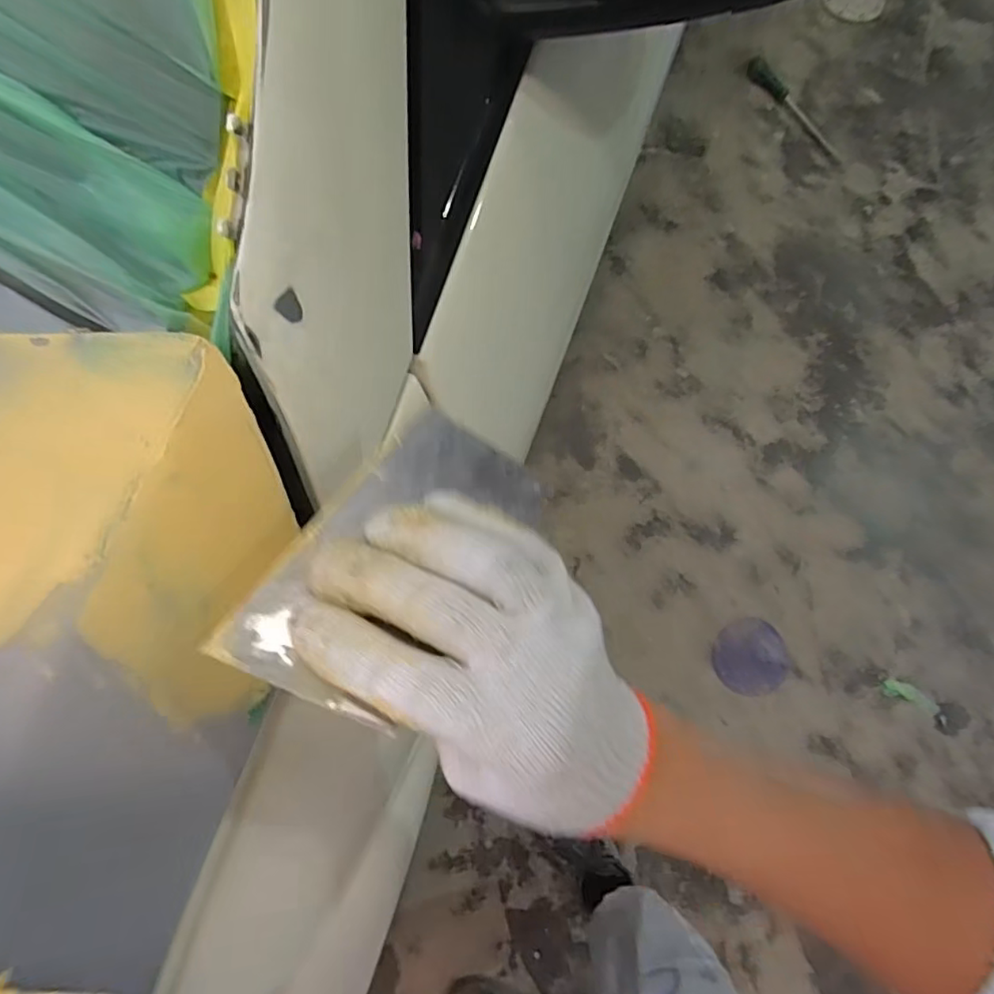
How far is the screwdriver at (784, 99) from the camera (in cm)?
131.3
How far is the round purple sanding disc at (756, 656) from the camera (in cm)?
112.5
